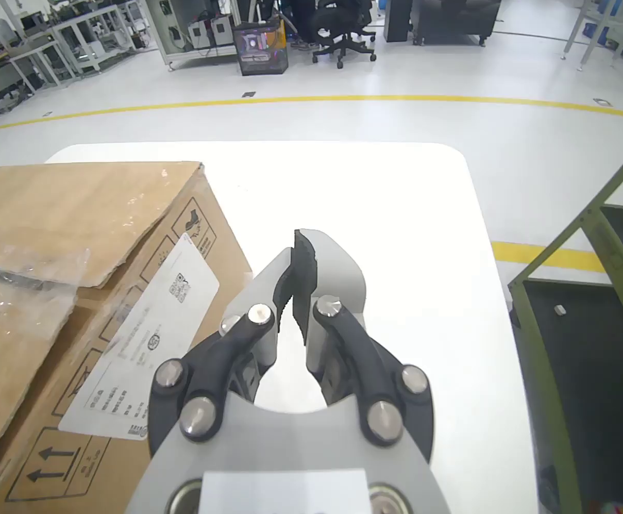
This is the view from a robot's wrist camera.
[request] The point at (x=502, y=41): more than 100 centimeters from the lens or not? (Y/N)
[reply] Y
[request] the depth at the point at (x=319, y=408)? (in cm) Leave out the unit.
[reply] 23
[request] Tell me the distance between the point at (x=319, y=408) and the point at (x=556, y=216). (in cm) Leave out the unit.
[reply] 149
[request] How far off is the point at (x=37, y=270) from whoever took this picture? (in cm) Leave out the unit.
[reply] 13
[request] distance from camera to the point at (x=333, y=53)? (in cm) Leave out the unit.
[reply] 256
[request] Which is the more faraway one, the point at (x=88, y=20) or the point at (x=540, y=113)?
[reply] point at (x=88, y=20)
[request] Please tell me the depth of the point at (x=556, y=216) as seen from the camera. (in cm) Leave out the unit.
[reply] 113
